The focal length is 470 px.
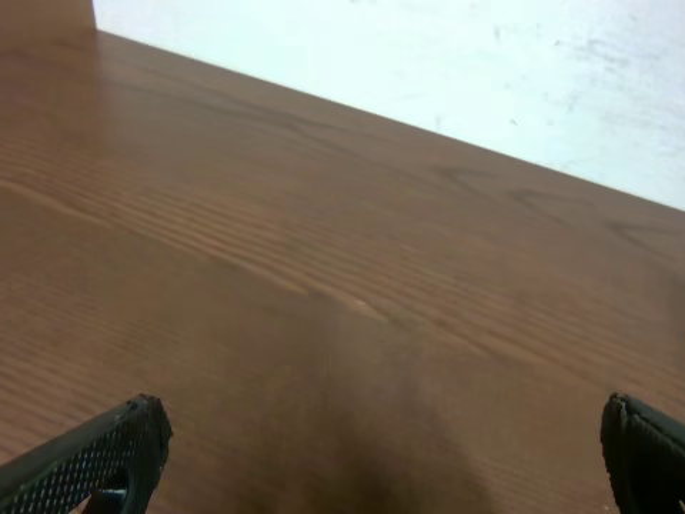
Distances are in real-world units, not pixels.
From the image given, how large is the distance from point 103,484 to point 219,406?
191 millimetres

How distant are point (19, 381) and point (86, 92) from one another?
378 mm

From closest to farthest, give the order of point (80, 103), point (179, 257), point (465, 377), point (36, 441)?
point (36, 441) → point (465, 377) → point (179, 257) → point (80, 103)

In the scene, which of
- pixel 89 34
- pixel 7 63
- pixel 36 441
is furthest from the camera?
pixel 89 34

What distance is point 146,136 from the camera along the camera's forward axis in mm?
472

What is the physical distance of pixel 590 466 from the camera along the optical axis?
0.264 m

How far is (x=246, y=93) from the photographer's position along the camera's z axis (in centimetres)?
59.1

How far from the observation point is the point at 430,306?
13.70 inches

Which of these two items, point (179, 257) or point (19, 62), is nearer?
point (179, 257)

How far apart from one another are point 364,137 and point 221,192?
0.205 meters

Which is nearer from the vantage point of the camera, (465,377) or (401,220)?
(465,377)

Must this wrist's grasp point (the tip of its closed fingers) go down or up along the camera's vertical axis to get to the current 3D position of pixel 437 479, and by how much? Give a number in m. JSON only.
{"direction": "down", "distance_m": 0.086}

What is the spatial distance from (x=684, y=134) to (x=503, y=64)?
0.739 feet

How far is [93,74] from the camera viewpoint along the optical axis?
1.834 feet

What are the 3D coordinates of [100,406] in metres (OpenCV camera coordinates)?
(-0.126, 0.078, 0.253)

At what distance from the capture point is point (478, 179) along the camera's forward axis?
52.0 centimetres

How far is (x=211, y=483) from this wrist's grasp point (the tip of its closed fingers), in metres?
0.170

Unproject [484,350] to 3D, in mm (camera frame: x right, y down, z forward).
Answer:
(101, 67, 322)

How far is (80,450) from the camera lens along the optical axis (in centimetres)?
7.3

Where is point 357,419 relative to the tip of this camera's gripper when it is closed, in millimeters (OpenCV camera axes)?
(2, 60, 173)

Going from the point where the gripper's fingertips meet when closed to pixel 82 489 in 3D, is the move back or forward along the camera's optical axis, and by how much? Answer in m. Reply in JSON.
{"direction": "back", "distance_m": 0.021}

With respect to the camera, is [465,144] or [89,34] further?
[89,34]

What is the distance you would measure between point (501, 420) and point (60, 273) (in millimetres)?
301

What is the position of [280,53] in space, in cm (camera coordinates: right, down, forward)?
(-7.9, -26.3, 60.6)

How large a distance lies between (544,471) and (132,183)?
0.381 m

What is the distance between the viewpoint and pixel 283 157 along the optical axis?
48.4 cm

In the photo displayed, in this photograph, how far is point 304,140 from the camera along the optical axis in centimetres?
52.0
